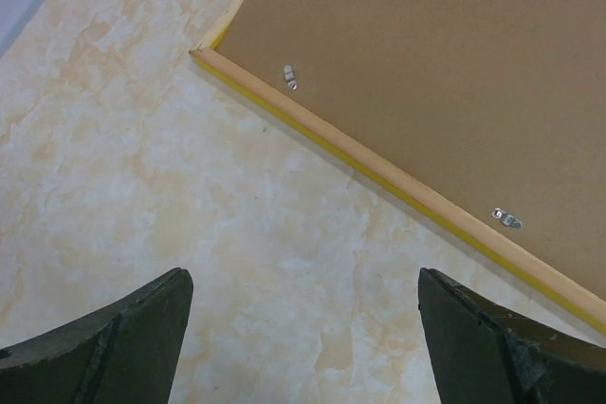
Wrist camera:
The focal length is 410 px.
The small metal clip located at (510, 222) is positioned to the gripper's right.
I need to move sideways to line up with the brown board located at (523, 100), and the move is eighteen centimetres right.
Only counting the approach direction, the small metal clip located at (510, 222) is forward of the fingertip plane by twelve centimetres.
